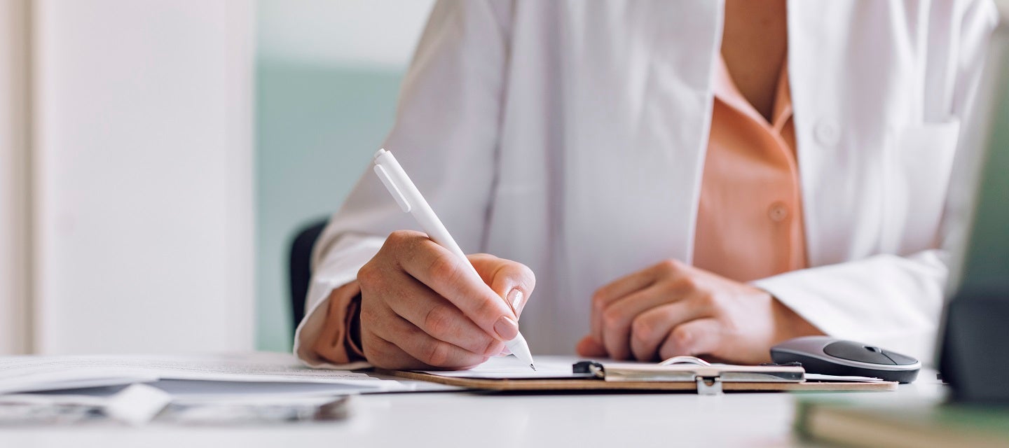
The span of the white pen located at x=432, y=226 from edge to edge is 11 mm.
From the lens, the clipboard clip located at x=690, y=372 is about 648 mm away.
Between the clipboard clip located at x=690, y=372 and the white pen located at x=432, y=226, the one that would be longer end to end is the white pen.
